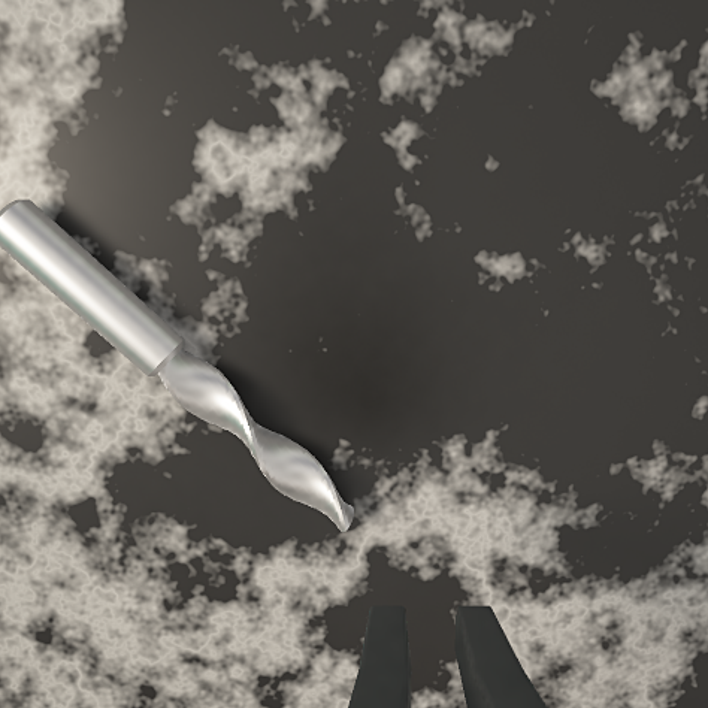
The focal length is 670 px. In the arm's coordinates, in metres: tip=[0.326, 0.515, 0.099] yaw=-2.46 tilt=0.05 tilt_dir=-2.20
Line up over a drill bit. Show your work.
Drill bit: pixel (157, 350)
Going straight down, the gripper lands at: (399, 503)
Gap right in the image: about -0.057 m
Gap up in the image: about 0.045 m
Image right, in the arm's axes = (cos(yaw), sin(yaw)) = (cos(-2.46), sin(-2.46)) = (-0.777, -0.630)
Image up, in the arm's axes = (-sin(yaw), cos(yaw)) = (0.630, -0.777)
Move = gap right * image right + gap up * image up = -0.057 * (-0.777, -0.630) + 0.045 * (0.630, -0.777) = (0.073, 0.001) m
Target = tip + move = (0.326, 0.515) + (0.073, 0.001) = (0.399, 0.516) m
Distance to move = sqrt(0.073^2 + 0.001^2) = 0.073 m
Already lined up (within 0.02 m)? 0.073 >= 0.02, so no
